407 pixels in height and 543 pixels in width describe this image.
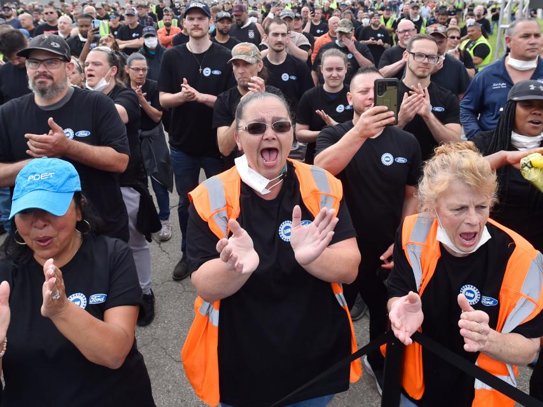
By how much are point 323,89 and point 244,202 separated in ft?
9.40

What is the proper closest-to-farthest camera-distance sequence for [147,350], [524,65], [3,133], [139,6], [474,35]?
[3,133] → [147,350] → [524,65] → [474,35] → [139,6]

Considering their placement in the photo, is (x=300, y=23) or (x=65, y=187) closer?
(x=65, y=187)

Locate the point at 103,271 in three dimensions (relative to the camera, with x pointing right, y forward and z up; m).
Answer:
(-0.75, 2.13, -0.30)

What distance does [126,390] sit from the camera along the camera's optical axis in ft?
7.10

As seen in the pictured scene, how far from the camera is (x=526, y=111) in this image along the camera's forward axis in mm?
2956

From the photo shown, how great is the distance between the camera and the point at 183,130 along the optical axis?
477 cm

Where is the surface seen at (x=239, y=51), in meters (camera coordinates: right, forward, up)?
(-0.28, 4.27, 1.36)

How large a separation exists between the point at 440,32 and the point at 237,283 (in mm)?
5044

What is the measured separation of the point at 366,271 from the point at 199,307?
1506 mm

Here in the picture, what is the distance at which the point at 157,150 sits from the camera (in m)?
5.15

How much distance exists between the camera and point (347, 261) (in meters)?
2.05

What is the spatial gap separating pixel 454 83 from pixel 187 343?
4137 mm

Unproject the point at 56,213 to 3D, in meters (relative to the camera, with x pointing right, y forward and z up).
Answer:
(-0.91, 2.04, -0.04)

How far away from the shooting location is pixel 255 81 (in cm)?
355

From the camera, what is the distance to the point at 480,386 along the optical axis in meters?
1.96

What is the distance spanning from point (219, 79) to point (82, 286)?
3.21 m

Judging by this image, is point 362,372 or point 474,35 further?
point 474,35

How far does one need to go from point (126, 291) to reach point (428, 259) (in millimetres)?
1337

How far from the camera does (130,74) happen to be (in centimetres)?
517

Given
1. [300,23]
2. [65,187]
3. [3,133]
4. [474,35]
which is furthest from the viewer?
[300,23]

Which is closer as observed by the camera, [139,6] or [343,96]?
[343,96]

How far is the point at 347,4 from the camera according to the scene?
2124 centimetres
